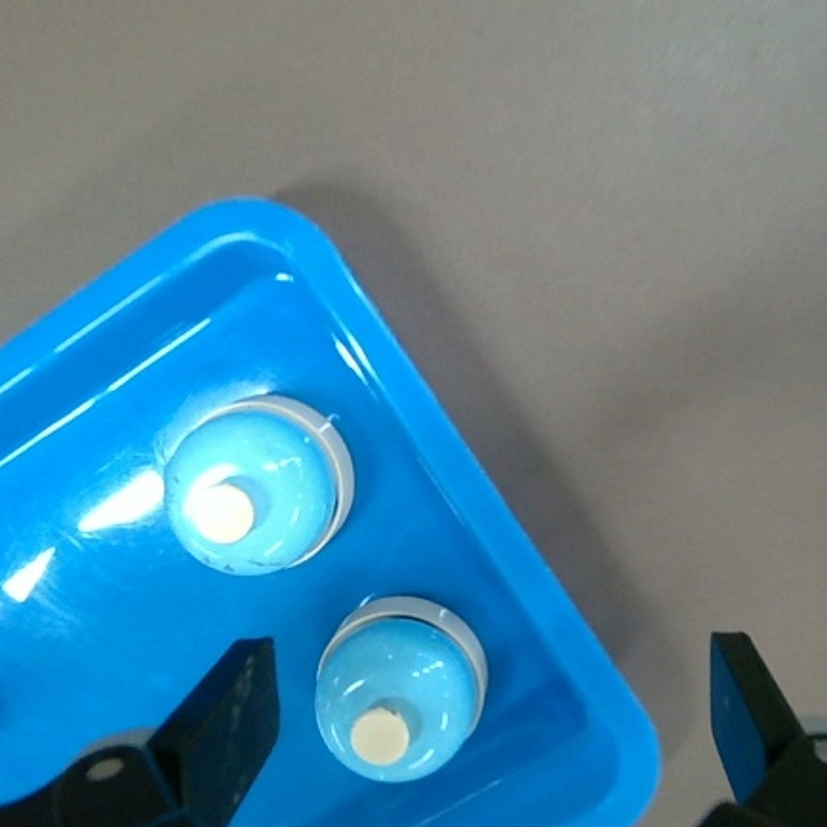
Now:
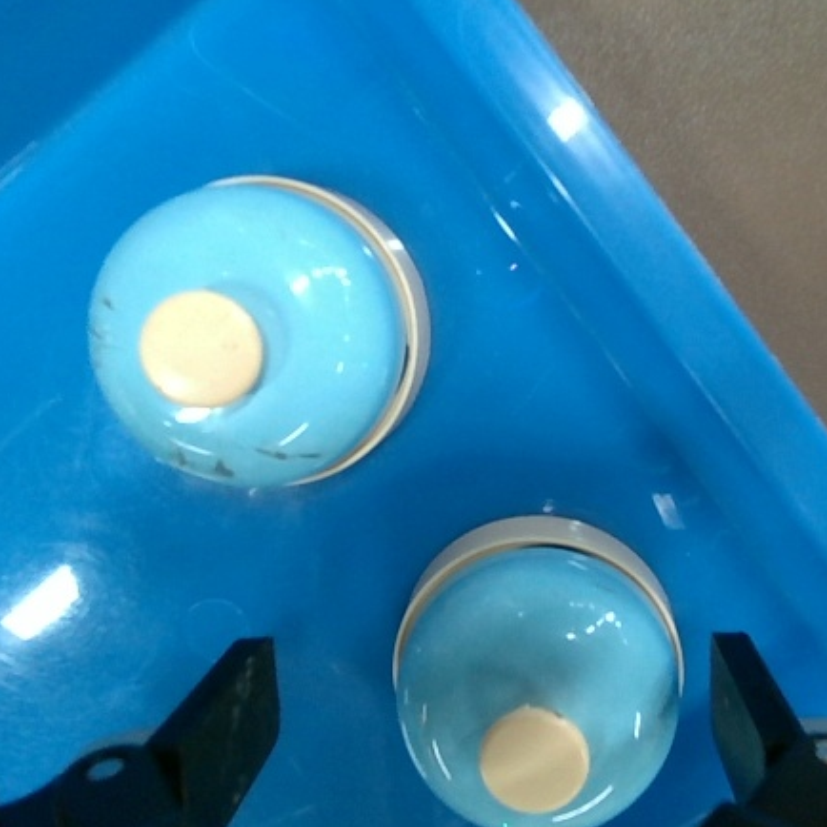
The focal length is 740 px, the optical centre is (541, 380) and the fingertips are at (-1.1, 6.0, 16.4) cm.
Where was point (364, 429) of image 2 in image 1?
[308, 547]
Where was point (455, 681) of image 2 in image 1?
[346, 690]
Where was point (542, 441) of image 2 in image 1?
[414, 553]
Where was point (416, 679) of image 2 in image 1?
[326, 688]
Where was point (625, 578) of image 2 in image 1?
[452, 641]
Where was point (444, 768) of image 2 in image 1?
[336, 738]
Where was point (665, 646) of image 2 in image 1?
[469, 681]
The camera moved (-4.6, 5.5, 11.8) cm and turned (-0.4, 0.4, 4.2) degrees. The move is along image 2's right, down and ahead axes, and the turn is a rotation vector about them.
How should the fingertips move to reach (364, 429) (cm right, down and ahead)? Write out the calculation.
Match in image 1: (308, 547)
Lens distortion: small
With the camera's turn undone = (308, 547) rotated by (0.4, -0.4, -4.2) degrees = (315, 559)
Disparity in y = 559 − 429 = 130 px
Pixels from centre = 559 − 380 = 179 px
Depth = (focal length × move down − pixels from centre × move ahead) ÷ disparity = (740 × 5.5 − 179 × 11.8) ÷ 130 = (4070 − 2112.2) ÷ 130 = 1957.8 ÷ 130 = 15.1 cm
Right of the camera = (x − centre x) × depth ÷ focal length = (364 − 541) × 15.1 ÷ 740 = -3.6 cm
Down from the camera = (y − centre y) × depth ÷ focal length = (429 − 380) × 15.1 ÷ 740 = 1.0 cm
From the fingertips = (right, down, depth) − fingertips = (-3.6, 1.0, 15.1) − (-1.1, 6.0, 16.4) = (-2.5, -5.0, -1.3) cm
Between the fingers? no
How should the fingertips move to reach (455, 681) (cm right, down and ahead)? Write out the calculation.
Match in image 1: (346, 690)
Lens distortion: small
With the camera's turn undone = (346, 690) rotated by (0.4, -0.4, -4.2) degrees = (364, 698)
Disparity in x = 364 − 455 = -91 px
Pixels from centre = 364 − 541 = -177 px
Depth = (focal length × move right − pixels from centre × move ahead) ÷ disparity = (740 × (-4.6) − (-177) × 11.8) ÷ (-91) = (-3404 − (-2088.6)) ÷ (-91) = -1315.4 ÷ (-91) = 14.5 cm
Right of the camera = (x − centre x) × depth ÷ focal length = (455 − 541) × 14.5 ÷ 740 = -1.7 cm
Down from the camera = (y − centre y) × depth ÷ focal length = (681 − 380) × 14.5 ÷ 740 = 5.9 cm
From the fingertips = (right, down, depth) − fingertips = (-1.7, 5.9, 14.5) − (-1.1, 6.0, 16.4) = (-0.6, -0.1, -1.9) cm
Between the fingers? yes
